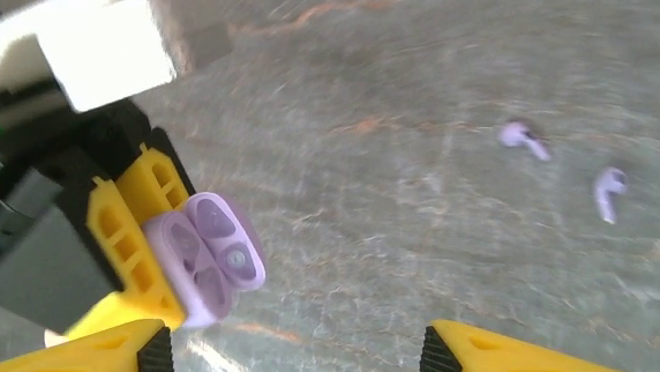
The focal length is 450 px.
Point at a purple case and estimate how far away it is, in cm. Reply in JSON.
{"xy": [219, 221], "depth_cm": 18.3}
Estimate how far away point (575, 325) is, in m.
0.269
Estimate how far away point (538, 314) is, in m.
0.278
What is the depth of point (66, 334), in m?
0.156
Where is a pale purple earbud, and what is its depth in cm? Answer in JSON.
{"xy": [612, 179], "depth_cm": 27.1}
